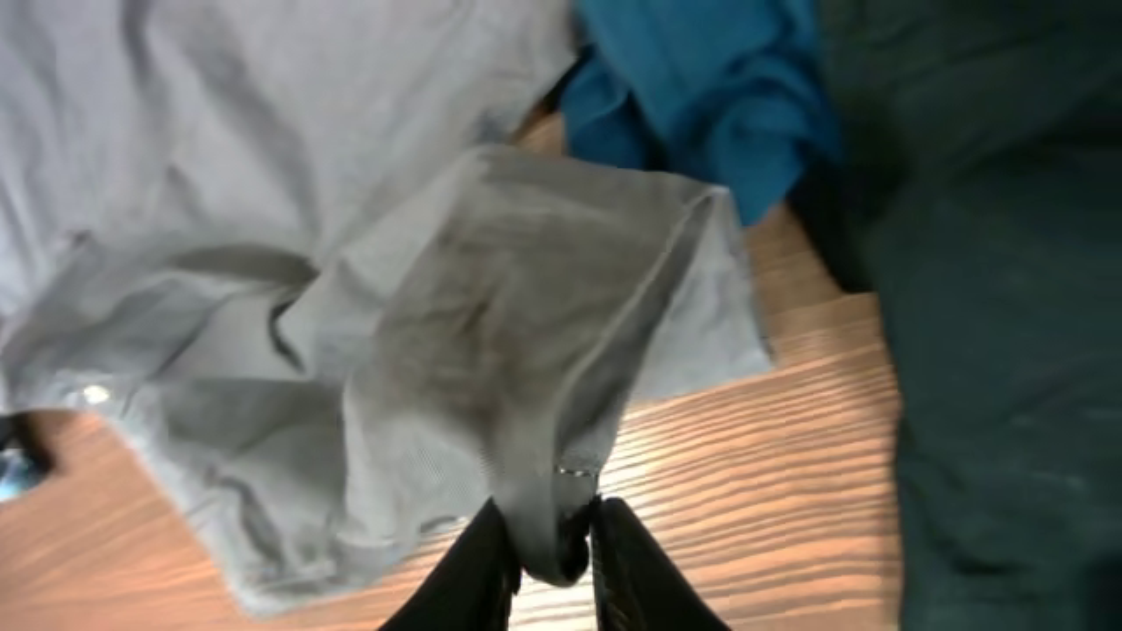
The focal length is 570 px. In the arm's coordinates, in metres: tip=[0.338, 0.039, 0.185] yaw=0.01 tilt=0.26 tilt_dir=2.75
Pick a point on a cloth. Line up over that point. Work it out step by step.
Cloth: pixel (975, 200)
Where the gripper would land: (653, 258)
Error right in the picture ~ 0.114 m
Error up in the picture ~ 0.037 m
Picture right, in the arm's axes = (cos(yaw), sin(yaw)) = (cos(0.01), sin(0.01)) = (1.000, 0.010)
Picture up, in the arm's axes = (-sin(yaw), cos(yaw)) = (-0.010, 1.000)
Move = error right * picture right + error up * picture up = 0.114 * (1.000, 0.010) + 0.037 * (-0.010, 1.000) = (0.114, 0.038) m
New position = tip + move = (0.338, 0.039) + (0.114, 0.038) = (0.452, 0.077) m
Length of the move = sqrt(0.114**2 + 0.038**2) = 0.120 m
Lined up to begin with (within 0.02 m)? 0.120 >= 0.02, so no
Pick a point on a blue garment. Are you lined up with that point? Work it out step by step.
Blue garment: pixel (691, 95)
Where the gripper would land: (653, 258)
Error right in the picture ~ 0.013 m
Error up in the picture ~ 0.073 m
Picture right, in the arm's axes = (cos(yaw), sin(yaw)) = (cos(0.01), sin(0.01)) = (1.000, 0.010)
Picture up, in the arm's axes = (-sin(yaw), cos(yaw)) = (-0.010, 1.000)
Move = error right * picture right + error up * picture up = 0.013 * (1.000, 0.010) + 0.073 * (-0.010, 1.000) = (0.012, 0.073) m
New position = tip + move = (0.338, 0.039) + (0.012, 0.073) = (0.350, 0.112) m
Length of the move = sqrt(0.012**2 + 0.073**2) = 0.074 m
Lined up (within 0.02 m)? 0.074 >= 0.02, so no
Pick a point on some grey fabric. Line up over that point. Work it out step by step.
Grey fabric: pixel (312, 272)
Where the gripper would land: (653, 258)
Error right in the picture ~ -0.196 m
Error up in the picture ~ -0.022 m
Picture right, in the arm's axes = (cos(yaw), sin(yaw)) = (cos(0.01), sin(0.01)) = (1.000, 0.010)
Picture up, in the arm's axes = (-sin(yaw), cos(yaw)) = (-0.010, 1.000)
Move = error right * picture right + error up * picture up = -0.196 * (1.000, 0.010) + (-0.022) * (-0.010, 1.000) = (-0.196, -0.024) m
New position = tip + move = (0.338, 0.039) + (-0.196, -0.024) = (0.142, 0.015) m
Length of the move = sqrt((-0.196)**2 + (-0.024)**2) = 0.197 m
Lined up to begin with (within 0.02 m)? 0.197 >= 0.02, so no
